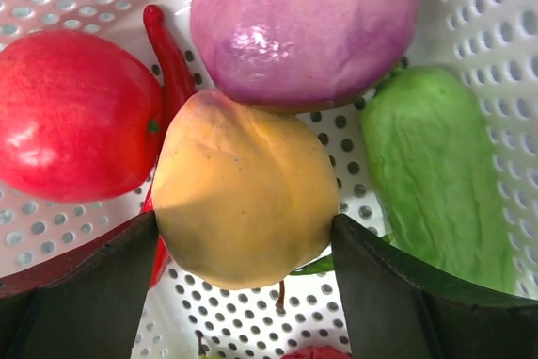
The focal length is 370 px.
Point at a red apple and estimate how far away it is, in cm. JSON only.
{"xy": [67, 109], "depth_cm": 13.8}
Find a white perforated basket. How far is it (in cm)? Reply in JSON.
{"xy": [485, 8], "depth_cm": 11.7}
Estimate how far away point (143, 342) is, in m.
0.233
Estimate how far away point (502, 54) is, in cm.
11.7
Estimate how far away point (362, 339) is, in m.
0.106
